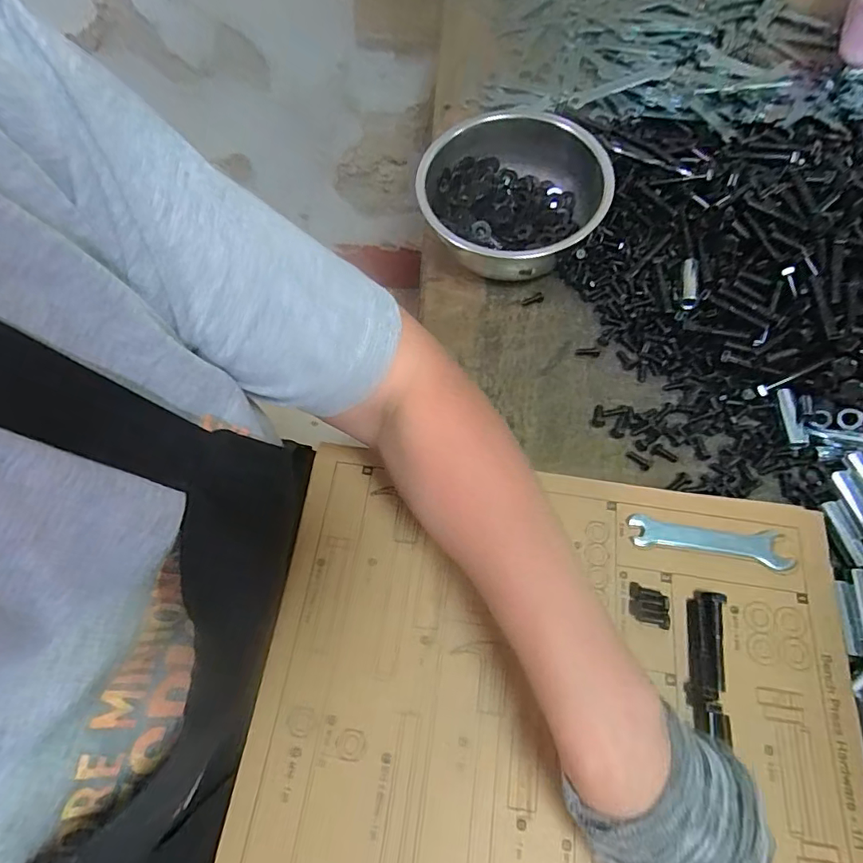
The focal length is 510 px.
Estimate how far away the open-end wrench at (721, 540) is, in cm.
36.4
